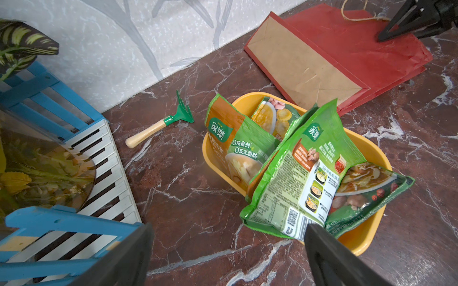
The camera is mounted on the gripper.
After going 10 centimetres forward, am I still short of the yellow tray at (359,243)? no
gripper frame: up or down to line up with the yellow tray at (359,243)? down
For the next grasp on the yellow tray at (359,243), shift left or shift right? right
